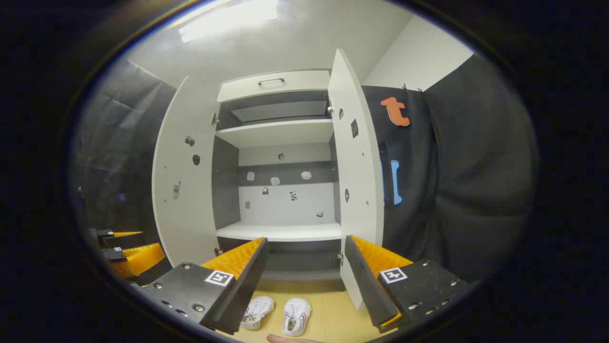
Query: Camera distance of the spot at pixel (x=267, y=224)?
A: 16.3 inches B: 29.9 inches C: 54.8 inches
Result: B: 29.9 inches
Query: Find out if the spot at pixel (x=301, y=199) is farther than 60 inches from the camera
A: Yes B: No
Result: B: No
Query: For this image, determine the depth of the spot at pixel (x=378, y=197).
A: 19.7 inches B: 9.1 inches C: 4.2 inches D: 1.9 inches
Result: B: 9.1 inches
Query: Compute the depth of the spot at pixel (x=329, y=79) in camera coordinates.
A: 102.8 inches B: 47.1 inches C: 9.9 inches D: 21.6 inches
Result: D: 21.6 inches
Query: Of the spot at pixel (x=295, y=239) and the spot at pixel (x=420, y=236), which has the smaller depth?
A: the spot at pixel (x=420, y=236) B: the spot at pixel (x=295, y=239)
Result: B: the spot at pixel (x=295, y=239)
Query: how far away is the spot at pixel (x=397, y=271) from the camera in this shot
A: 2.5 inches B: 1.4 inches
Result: A: 2.5 inches
